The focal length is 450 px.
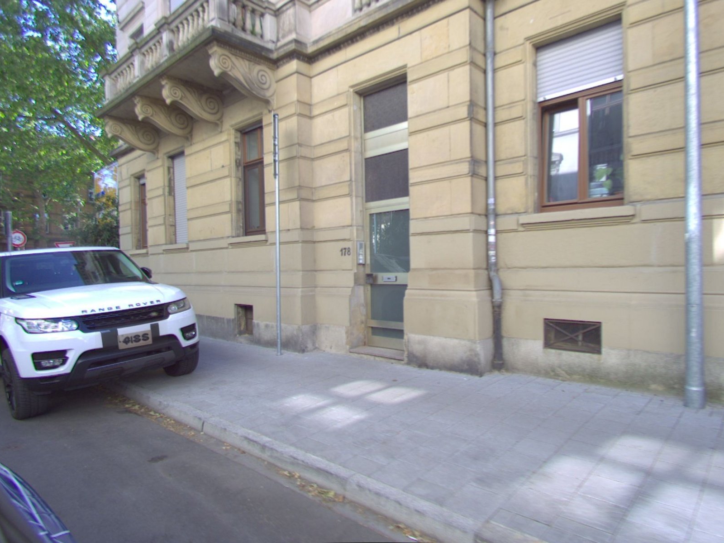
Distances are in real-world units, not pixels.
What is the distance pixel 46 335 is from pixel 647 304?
6144 millimetres

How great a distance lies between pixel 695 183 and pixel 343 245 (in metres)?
4.54

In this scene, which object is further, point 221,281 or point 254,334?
point 221,281

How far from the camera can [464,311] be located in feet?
17.7

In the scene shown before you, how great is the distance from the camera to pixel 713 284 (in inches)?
156

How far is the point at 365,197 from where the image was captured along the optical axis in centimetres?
705

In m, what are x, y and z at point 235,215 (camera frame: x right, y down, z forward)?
(-2.42, -1.05, 8.79)

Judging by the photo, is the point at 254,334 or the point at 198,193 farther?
the point at 198,193

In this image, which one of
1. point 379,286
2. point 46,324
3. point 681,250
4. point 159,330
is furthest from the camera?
point 379,286

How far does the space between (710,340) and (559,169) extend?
252 centimetres

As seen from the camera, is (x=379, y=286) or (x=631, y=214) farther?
(x=379, y=286)

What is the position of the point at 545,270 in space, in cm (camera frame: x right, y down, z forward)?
(220, -1, 532)

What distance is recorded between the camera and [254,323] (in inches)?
315

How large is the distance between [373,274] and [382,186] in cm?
132

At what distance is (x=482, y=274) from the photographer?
220 inches

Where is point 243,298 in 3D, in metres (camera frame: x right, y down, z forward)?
(-2.14, 0.47, 8.26)

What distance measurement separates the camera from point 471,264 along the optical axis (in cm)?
550

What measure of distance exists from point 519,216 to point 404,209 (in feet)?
5.47

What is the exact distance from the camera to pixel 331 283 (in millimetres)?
7190

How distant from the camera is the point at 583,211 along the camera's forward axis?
5233 millimetres

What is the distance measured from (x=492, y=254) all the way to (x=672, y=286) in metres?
1.96

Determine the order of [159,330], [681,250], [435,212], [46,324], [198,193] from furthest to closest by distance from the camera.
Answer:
1. [198,193]
2. [435,212]
3. [159,330]
4. [46,324]
5. [681,250]

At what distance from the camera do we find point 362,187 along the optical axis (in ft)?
23.0
